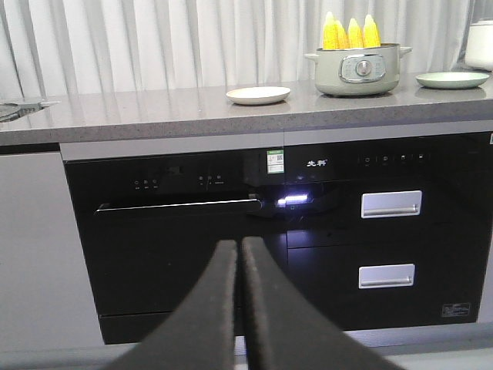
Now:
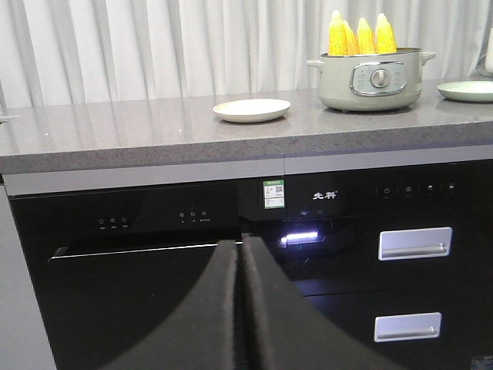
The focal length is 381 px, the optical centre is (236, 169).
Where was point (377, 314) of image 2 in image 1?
[361, 265]
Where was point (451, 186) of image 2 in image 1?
[421, 156]
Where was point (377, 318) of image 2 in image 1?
[360, 268]
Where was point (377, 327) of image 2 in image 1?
[360, 275]
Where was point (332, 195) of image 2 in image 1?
[322, 163]
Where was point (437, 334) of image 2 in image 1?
[411, 283]
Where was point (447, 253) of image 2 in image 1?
[418, 213]
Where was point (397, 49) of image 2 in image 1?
[381, 44]
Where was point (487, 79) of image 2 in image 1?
[465, 71]
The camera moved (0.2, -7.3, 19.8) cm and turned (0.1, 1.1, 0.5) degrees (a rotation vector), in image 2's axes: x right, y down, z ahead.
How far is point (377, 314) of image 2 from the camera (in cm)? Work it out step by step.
Match in image 1: (361, 265)
Lens distortion: small
Corrected for the turn = (361, 265) rotated by (-0.1, -1.1, -0.5) degrees = (354, 264)
Parallax in y = 264 - 314 = -50 px
Pixels from centre = 264 - 169 = 95 px
Depth = (focal length * move down - pixels from centre * move ahead) / parallax = (381 * (-7.3) - 95 * 19.8) / (-50) = (-2781.3 - 1881) / (-50) = -4662.3 / (-50) = 93.2 cm
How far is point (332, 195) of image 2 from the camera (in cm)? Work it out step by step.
Match in image 1: (322, 163)
Lens distortion: small
Corrected for the turn = (322, 163) rotated by (-0.1, -1.1, -0.5) degrees = (314, 163)
Parallax in y = 163 - 195 = -32 px
Pixels from centre = 163 - 169 = -6 px
Depth = (focal length * move down - pixels from centre * move ahead) / parallax = (381 * (-7.3) - (-6) * 19.8) / (-32) = (-2781.3 - (-118.8)) / (-32) = -2662.5 / (-32) = 83.2 cm
